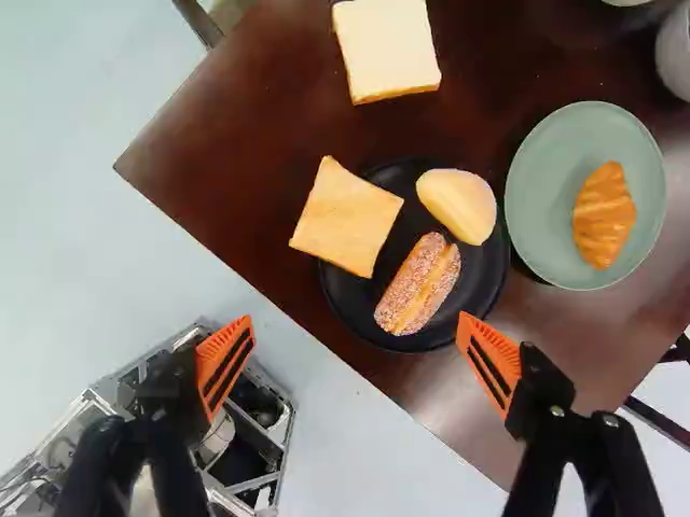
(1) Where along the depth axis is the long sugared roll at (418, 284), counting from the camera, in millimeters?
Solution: It's roughly 296 mm from the lens.
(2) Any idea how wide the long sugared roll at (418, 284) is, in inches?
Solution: Looks like 2.5 in.
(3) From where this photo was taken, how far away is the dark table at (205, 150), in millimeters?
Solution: Somewhere near 317 mm.
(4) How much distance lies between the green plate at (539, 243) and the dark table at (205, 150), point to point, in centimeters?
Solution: Around 45.3 cm.
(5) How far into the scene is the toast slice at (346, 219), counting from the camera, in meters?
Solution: Its depth is about 0.306 m.
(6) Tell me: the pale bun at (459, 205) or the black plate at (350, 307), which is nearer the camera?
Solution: The pale bun, I think.
